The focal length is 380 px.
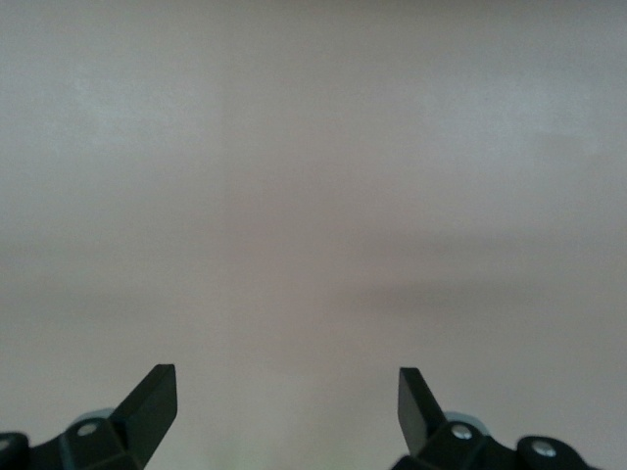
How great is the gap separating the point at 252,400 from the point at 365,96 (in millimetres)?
514

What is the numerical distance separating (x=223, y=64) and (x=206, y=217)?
21.9cm

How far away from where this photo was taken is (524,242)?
0.601 metres

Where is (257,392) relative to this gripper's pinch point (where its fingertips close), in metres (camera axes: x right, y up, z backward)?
(-0.086, -0.197, -0.460)

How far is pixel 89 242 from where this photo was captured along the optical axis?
0.560 metres

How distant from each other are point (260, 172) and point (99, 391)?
0.438 metres

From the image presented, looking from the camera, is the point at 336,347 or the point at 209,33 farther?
the point at 336,347

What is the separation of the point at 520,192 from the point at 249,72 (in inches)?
17.56

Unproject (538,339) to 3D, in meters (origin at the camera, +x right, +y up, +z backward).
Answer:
(0.375, -0.174, -0.635)

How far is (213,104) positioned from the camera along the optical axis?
53.7cm

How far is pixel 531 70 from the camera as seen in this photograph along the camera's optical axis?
1.807ft

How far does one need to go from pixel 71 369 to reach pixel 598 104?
0.910 metres

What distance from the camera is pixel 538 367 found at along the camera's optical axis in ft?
2.115

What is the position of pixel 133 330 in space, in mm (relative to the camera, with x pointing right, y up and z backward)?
(-285, -147, -590)

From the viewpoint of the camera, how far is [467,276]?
1.991 ft

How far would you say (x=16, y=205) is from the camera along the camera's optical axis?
0.543 meters

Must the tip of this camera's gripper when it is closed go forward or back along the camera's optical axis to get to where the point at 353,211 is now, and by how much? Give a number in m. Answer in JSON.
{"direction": "forward", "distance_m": 0.413}

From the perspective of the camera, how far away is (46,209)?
0.546m

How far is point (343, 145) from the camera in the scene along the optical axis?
0.559 metres

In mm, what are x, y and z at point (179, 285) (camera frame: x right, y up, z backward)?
(-209, -75, -582)

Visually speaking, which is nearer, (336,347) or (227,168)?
(227,168)

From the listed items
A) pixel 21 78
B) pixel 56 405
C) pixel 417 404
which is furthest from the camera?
pixel 56 405

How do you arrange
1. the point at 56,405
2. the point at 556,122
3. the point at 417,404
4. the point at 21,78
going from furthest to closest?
the point at 56,405 → the point at 556,122 → the point at 21,78 → the point at 417,404

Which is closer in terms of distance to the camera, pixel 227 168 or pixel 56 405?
pixel 227 168

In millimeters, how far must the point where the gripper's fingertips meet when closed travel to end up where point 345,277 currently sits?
435

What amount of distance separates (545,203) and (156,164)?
1.952 ft

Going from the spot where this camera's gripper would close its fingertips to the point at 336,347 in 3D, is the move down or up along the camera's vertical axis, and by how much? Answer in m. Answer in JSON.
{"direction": "down", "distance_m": 0.120}
